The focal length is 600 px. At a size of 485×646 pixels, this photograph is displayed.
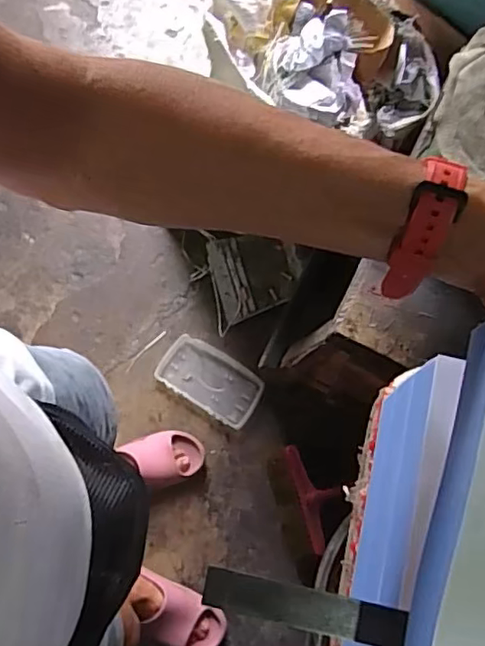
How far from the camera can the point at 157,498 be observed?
1390 millimetres

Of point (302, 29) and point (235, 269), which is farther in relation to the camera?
point (235, 269)

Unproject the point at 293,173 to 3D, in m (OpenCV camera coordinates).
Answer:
(0.025, -0.075, 0.304)

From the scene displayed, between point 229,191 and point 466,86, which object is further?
point 466,86

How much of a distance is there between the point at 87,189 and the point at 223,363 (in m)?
1.196

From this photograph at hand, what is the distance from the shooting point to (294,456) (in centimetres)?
133.1

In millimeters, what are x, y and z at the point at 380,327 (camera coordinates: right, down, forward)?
(179, 6, 782)

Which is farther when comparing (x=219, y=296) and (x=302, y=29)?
(x=219, y=296)

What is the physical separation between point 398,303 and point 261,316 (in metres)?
0.740

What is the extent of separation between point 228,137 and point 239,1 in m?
0.782

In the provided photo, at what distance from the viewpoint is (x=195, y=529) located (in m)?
1.369

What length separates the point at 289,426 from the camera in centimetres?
145.7

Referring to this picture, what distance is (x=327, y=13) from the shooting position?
3.279 ft

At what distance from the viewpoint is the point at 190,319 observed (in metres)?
1.532

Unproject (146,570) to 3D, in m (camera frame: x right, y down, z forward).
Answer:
(-0.211, 0.544, 1.296)

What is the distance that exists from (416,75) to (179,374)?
83.5cm

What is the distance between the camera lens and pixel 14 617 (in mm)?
318

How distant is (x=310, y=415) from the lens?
143.6cm

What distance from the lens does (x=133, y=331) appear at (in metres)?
1.515

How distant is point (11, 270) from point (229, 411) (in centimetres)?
69.1

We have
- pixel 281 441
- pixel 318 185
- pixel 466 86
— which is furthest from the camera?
pixel 281 441

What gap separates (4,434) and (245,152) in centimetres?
21.2

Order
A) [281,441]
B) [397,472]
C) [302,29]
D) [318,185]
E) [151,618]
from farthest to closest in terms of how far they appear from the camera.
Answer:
[281,441] > [151,618] > [302,29] > [397,472] > [318,185]
